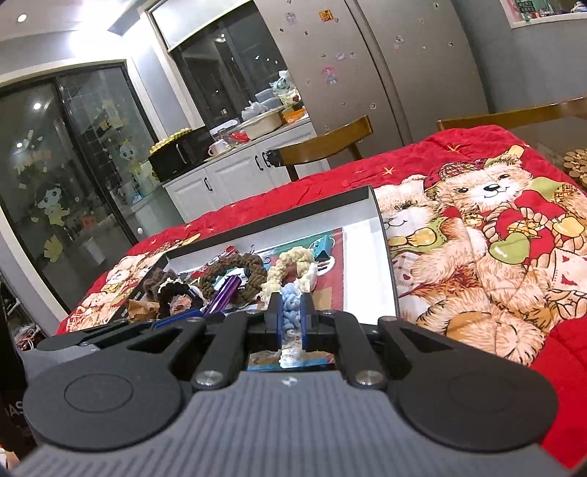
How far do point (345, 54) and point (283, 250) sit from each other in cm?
116.1

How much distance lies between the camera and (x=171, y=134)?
225.9 cm

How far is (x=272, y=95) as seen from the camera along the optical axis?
187.0 centimetres

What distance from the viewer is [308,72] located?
1.140 m

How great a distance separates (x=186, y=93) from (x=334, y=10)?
160.8cm

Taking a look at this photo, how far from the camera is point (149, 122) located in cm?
216.4

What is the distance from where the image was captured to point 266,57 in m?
1.830

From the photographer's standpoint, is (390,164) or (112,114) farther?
(112,114)

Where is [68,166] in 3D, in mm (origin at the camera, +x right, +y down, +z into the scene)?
(-1540, -463, 1392)

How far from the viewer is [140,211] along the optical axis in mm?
1999

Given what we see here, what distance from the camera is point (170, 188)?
2080 mm

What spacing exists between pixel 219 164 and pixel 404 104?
1297 mm

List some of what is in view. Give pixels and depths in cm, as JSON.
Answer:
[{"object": "light blue knitted scrunchie", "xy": [291, 302], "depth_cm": 13.7}]

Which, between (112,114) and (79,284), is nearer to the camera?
(79,284)

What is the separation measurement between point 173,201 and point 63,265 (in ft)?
3.592

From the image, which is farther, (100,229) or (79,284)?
(100,229)

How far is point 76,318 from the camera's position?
438 mm

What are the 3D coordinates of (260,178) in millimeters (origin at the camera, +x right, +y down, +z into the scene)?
(-205, -381, 1868)
